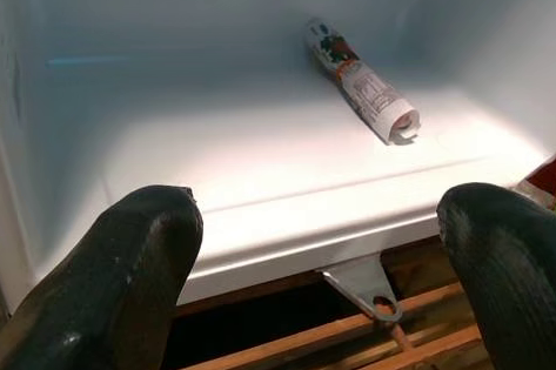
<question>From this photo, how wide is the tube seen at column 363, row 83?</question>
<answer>About 3 cm</answer>
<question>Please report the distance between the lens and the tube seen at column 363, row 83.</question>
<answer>About 36 cm</answer>
